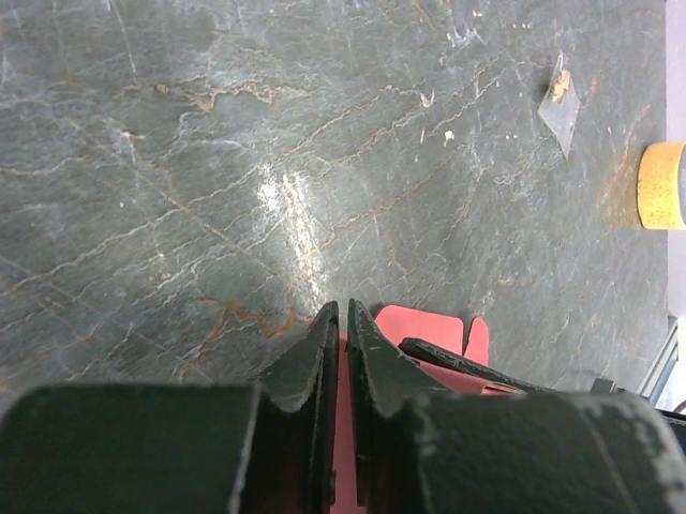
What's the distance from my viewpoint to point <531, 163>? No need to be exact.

291 millimetres.

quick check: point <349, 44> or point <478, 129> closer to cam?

Point <349, 44>.

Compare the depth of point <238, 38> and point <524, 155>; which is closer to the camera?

Point <238, 38>.

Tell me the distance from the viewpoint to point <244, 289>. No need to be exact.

148 millimetres.

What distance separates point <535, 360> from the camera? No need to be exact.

314 millimetres.

